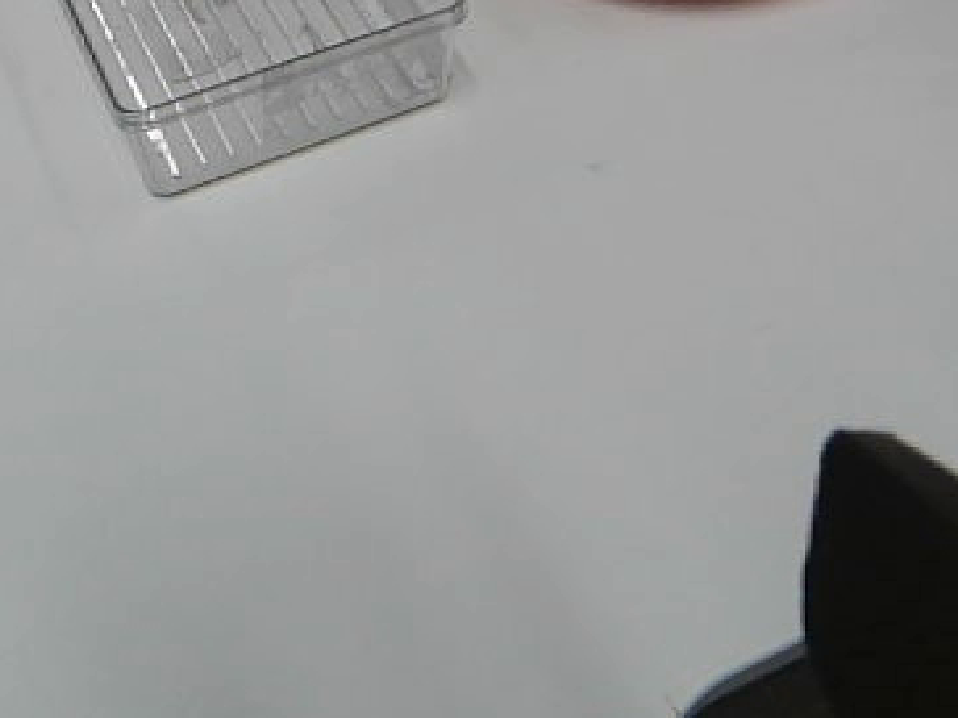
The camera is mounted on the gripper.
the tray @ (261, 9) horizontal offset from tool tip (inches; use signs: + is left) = +1.5
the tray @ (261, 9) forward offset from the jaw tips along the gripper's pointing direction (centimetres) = 42.8
